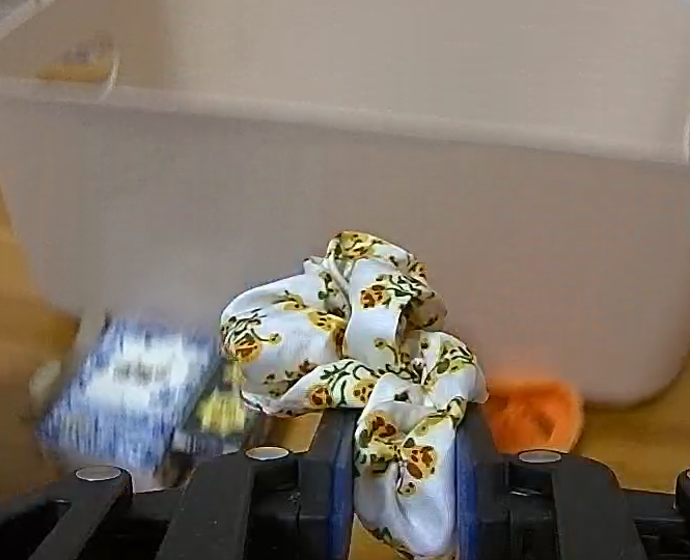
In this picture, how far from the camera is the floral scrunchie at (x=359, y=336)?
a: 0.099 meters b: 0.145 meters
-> b: 0.145 meters
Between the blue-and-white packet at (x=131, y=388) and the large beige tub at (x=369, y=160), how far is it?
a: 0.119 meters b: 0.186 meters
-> a: 0.119 meters
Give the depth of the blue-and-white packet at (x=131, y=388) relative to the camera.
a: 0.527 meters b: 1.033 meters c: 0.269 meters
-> c: 0.269 meters
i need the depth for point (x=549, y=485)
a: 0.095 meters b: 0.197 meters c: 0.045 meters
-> a: 0.095 meters
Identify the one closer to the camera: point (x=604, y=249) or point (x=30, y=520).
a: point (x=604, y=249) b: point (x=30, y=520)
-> b: point (x=30, y=520)
